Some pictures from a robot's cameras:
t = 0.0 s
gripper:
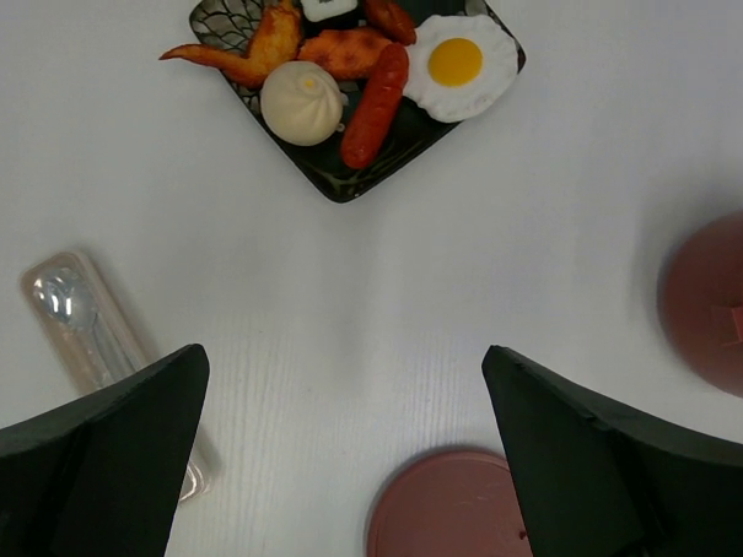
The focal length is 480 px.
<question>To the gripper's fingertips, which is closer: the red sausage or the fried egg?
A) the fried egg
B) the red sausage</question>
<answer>B</answer>
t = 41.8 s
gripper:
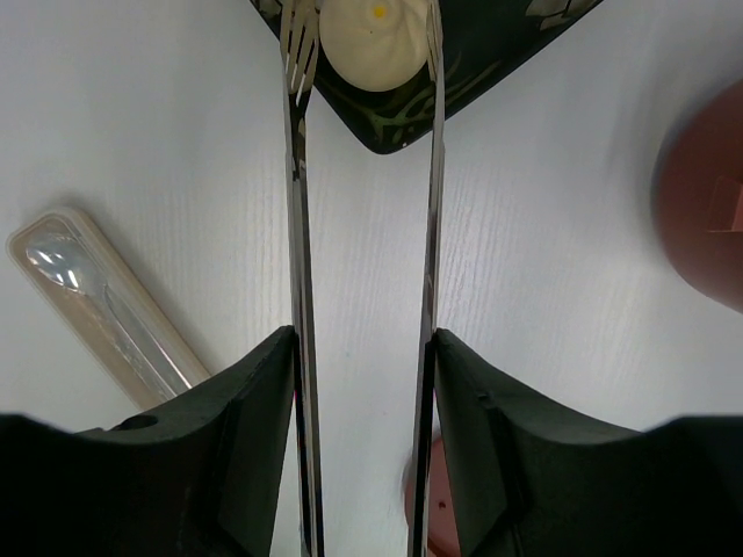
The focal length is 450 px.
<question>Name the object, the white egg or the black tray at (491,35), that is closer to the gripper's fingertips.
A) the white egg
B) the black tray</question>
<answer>A</answer>
